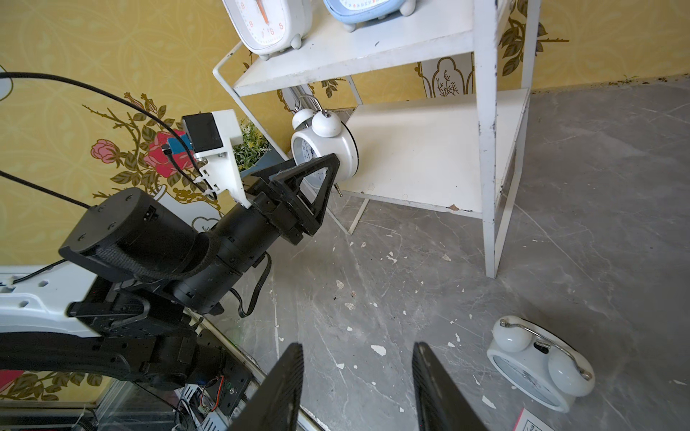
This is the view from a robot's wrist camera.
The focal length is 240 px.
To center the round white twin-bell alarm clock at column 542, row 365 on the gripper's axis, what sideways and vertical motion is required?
18.6 centimeters right, 14.1 centimeters down

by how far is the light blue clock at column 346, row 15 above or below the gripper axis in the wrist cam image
13.8 centimeters up

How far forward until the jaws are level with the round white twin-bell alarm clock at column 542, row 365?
about 9.1 centimeters

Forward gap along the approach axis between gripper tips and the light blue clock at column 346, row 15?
about 19.0 centimeters

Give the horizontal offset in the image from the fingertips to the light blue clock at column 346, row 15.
0.8 centimeters left

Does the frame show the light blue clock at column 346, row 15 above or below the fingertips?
above

